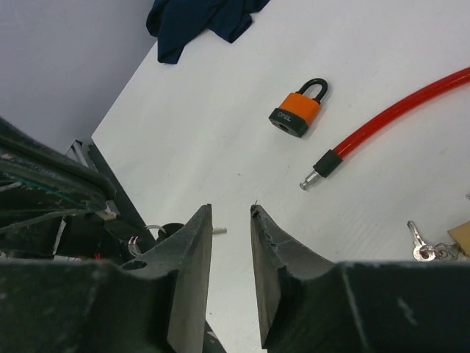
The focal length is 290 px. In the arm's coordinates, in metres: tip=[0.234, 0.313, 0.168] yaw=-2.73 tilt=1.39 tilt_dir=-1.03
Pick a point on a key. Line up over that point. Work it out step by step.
Key: pixel (423, 251)
Spot straight below the gripper: (325, 257)
Gap right in the image ≈ 0.078 m
Gap up in the image ≈ -0.004 m
Image right, in the arm's axes = (cos(yaw), sin(yaw)) = (cos(-2.73), sin(-2.73)) = (-0.916, -0.400)
Image up, in the arm's axes = (-sin(yaw), cos(yaw)) = (0.400, -0.916)
Move = gap right × image right + gap up × image up = 0.078 × (-0.916, -0.400) + (-0.004) × (0.400, -0.916) = (-0.073, -0.028) m
Target = tip + move = (0.234, 0.313) + (-0.073, -0.028) = (0.161, 0.285) m
Length of the move = √((-0.073)² + (-0.028)²) = 0.078 m
Lined up before the move (within 0.02 m)? 0.078 ≥ 0.02, so no
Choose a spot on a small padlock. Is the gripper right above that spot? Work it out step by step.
Small padlock: pixel (294, 117)
Spot straight below the gripper: (325, 257)
Gap right in the image ≈ -0.005 m
Gap up in the image ≈ 0.145 m
Image right, in the arm's axes = (cos(yaw), sin(yaw)) = (cos(-2.73), sin(-2.73)) = (-0.916, -0.400)
Image up, in the arm's axes = (-sin(yaw), cos(yaw)) = (0.400, -0.916)
Move = gap right × image right + gap up × image up = -0.005 × (-0.916, -0.400) + 0.145 × (0.400, -0.916) = (0.063, -0.131) m
Target = tip + move = (0.234, 0.313) + (0.063, -0.131) = (0.297, 0.182) m
Length of the move = √(0.063² + (-0.131)²) = 0.145 m
Lined up (within 0.02 m)? 0.145 ≥ 0.02, so no
